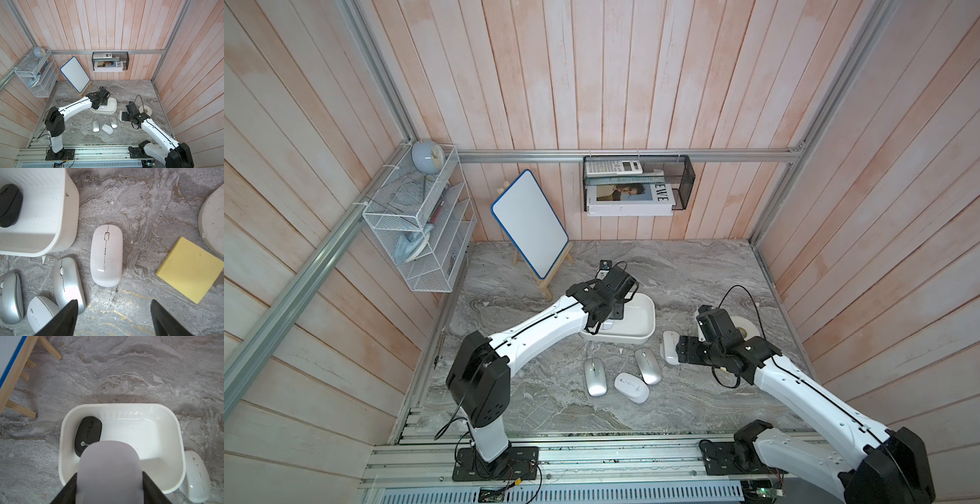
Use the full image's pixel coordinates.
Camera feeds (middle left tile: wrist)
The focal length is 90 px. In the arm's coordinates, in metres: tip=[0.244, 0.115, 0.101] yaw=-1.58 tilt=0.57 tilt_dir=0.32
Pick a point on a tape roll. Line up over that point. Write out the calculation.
Tape roll: pixel (220, 219)
Going straight down, the gripper lands at: (124, 282)
Gap right in the picture ≈ 0.157 m
Gap up in the picture ≈ 0.104 m
Picture right, in the arm's axes = (cos(yaw), sin(yaw)) = (cos(-1.58), sin(-1.58)) = (-0.009, -1.000)
Picture up, in the arm's axes = (-sin(yaw), cos(yaw)) = (1.000, -0.009)
Move = gap right · picture right + gap up · picture up = 0.157 · (-0.009, -1.000) + 0.104 · (1.000, -0.009) = (0.103, -0.158) m
Goal = tip + move = (0.244, 0.115) + (0.103, -0.158) = (0.347, -0.043) m
Length of the move = √(0.103² + (-0.158)²) = 0.189 m
Lined up before moving (within 0.02 m)? 0.189 ≥ 0.02, so no
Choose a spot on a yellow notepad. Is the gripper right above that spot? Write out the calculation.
Yellow notepad: pixel (191, 269)
Going straight down, the gripper lands at: (124, 282)
Gap right in the picture ≈ 0.114 m
Gap up in the picture ≈ 0.027 m
Picture right, in the arm's axes = (cos(yaw), sin(yaw)) = (cos(-1.58), sin(-1.58)) = (-0.009, -1.000)
Picture up, in the arm's axes = (-sin(yaw), cos(yaw)) = (1.000, -0.009)
Move = gap right · picture right + gap up · picture up = 0.114 · (-0.009, -1.000) + 0.027 · (1.000, -0.009) = (0.026, -0.114) m
Goal = tip + move = (0.244, 0.115) + (0.026, -0.114) = (0.270, 0.001) m
Length of the move = √(0.026² + (-0.114)²) = 0.117 m
Lined up (within 0.02 m)? 0.117 ≥ 0.02, so no
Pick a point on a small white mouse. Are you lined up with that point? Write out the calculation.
Small white mouse: pixel (41, 312)
Going straight down, the gripper lands at: (124, 282)
Gap right in the picture ≈ -0.162 m
Gap up in the picture ≈ -0.057 m
Picture right, in the arm's axes = (cos(yaw), sin(yaw)) = (cos(-1.58), sin(-1.58)) = (-0.009, -1.000)
Picture up, in the arm's axes = (-sin(yaw), cos(yaw)) = (1.000, -0.009)
Move = gap right · picture right + gap up · picture up = -0.162 · (-0.009, -1.000) + (-0.057) · (1.000, -0.009) = (-0.056, 0.163) m
Goal = tip + move = (0.244, 0.115) + (-0.056, 0.163) = (0.188, 0.278) m
Length of the move = √((-0.056)² + 0.163²) = 0.172 m
Lined up (within 0.02 m)? 0.172 ≥ 0.02, so no
